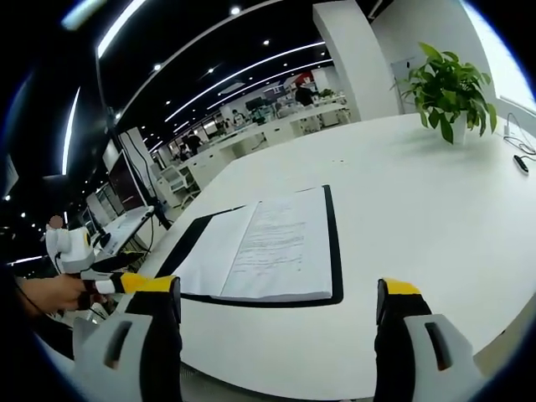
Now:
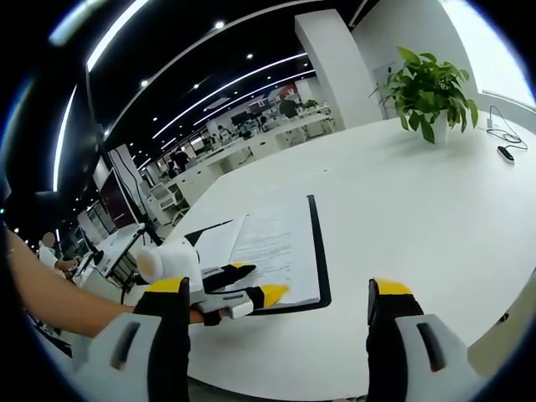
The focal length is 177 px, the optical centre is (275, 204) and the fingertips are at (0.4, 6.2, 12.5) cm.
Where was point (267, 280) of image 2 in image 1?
[278, 270]
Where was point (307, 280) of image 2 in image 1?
[319, 274]
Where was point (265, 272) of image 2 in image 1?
[276, 262]
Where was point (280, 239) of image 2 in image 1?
[293, 229]
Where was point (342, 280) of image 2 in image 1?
[355, 276]
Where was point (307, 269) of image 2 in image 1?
[320, 262]
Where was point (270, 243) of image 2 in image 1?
[282, 231]
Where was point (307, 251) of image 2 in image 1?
[321, 243]
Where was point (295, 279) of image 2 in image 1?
[307, 272]
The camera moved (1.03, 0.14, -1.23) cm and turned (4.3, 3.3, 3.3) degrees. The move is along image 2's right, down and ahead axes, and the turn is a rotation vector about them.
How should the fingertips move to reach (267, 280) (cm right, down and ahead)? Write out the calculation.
In image 1: (278, 270)
Lens distortion: small
With the camera's turn undone = (278, 270) rotated by (-4.3, -3.3, -3.3) degrees = (272, 286)
Disparity in y = 286 − 280 = 6 px, too small to triangulate
Depth ≈ 27.7 cm
Right of the camera ≈ -1.3 cm
Down from the camera ≈ 12.6 cm
Offset = (right, down, depth) − fingertips = (-1.3, 12.6, 27.7) − (0.4, 6.2, 12.5) = (-1.7, 6.4, 15.2) cm
Between the fingers? no
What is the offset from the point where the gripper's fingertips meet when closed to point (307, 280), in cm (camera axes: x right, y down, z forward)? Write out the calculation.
In image 1: (319, 274)
Lens distortion: small
With the camera's turn undone = (319, 274) rotated by (-4.3, -3.3, -3.3) degrees = (314, 286)
Disparity in x = 314 − 307 = 7 px, too small to triangulate
Depth ≈ 24.4 cm
Right of the camera ≈ 4.9 cm
Down from the camera ≈ 11.4 cm
Offset = (right, down, depth) − fingertips = (4.9, 11.4, 24.4) − (0.4, 6.2, 12.5) = (4.5, 5.2, 11.9) cm
Between the fingers? no
